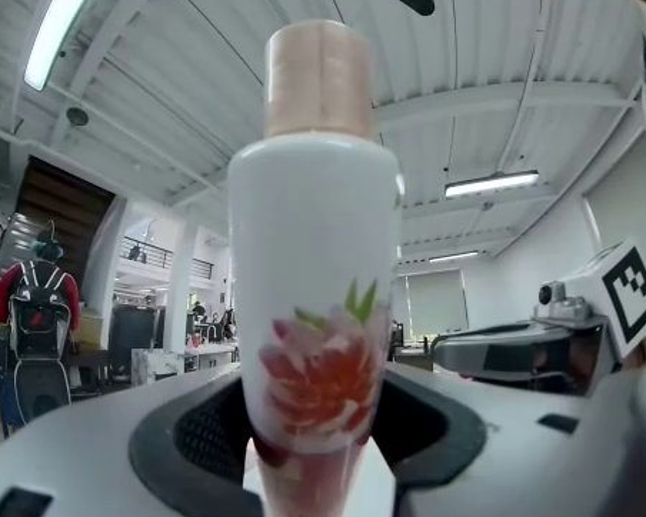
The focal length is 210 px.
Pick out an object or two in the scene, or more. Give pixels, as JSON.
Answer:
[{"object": "bottle", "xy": [315, 319]}]

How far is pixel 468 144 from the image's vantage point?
2.064 metres

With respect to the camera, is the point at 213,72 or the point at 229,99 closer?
the point at 213,72

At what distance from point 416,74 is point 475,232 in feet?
14.075

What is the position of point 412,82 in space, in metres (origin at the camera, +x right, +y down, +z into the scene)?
(0.759, -1.460, 1.434)

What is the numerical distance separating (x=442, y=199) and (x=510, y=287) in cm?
335.4

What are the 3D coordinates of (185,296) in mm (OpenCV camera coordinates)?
(-2012, 561, 2787)

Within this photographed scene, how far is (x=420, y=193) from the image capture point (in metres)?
3.077

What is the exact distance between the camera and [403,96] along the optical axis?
1573mm

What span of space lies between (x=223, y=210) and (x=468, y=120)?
140.70 inches

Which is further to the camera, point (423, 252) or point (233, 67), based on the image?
point (423, 252)

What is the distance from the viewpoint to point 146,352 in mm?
1878

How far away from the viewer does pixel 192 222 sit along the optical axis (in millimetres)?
3051

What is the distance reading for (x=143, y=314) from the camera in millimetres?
2397

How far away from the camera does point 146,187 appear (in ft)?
7.558

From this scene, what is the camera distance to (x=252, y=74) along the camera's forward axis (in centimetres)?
132.0

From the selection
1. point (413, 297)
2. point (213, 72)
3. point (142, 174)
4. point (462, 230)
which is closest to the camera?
point (213, 72)

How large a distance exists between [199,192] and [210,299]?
4.533m
